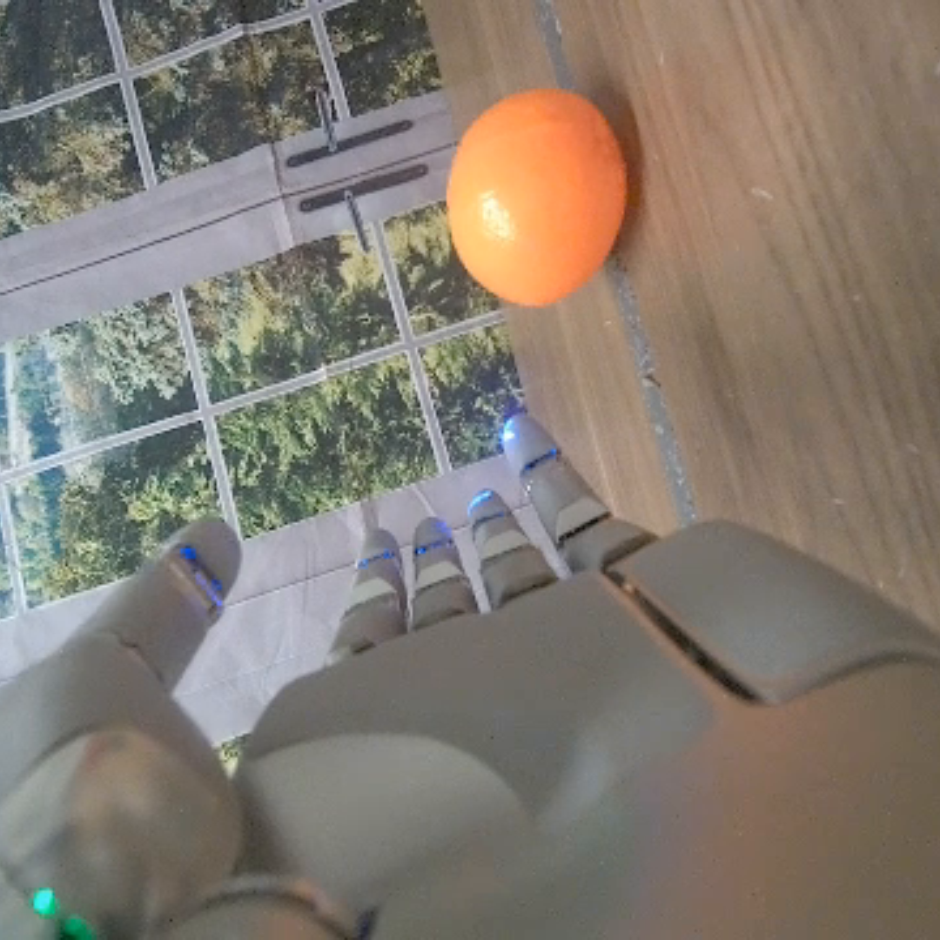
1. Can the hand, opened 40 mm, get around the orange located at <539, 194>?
No.
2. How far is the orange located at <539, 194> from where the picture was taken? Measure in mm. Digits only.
219
